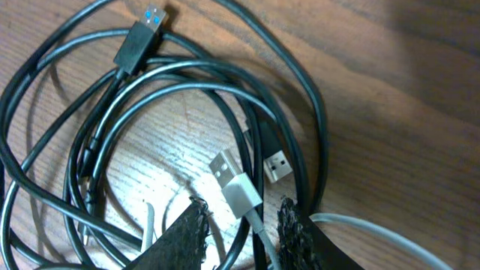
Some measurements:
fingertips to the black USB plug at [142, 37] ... left by 5.3 cm, then up by 6.4 cm, then forward by 7.3 cm
